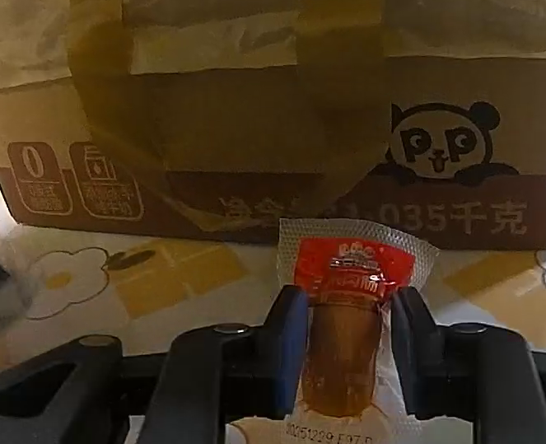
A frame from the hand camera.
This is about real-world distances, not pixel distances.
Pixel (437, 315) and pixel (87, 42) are 18 centimeters apart.
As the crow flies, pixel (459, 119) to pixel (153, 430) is 18 centimeters.
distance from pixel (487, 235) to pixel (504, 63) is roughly 7 centimeters
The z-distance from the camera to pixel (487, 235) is 24 centimeters.
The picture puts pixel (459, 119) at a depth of 21 centimeters.
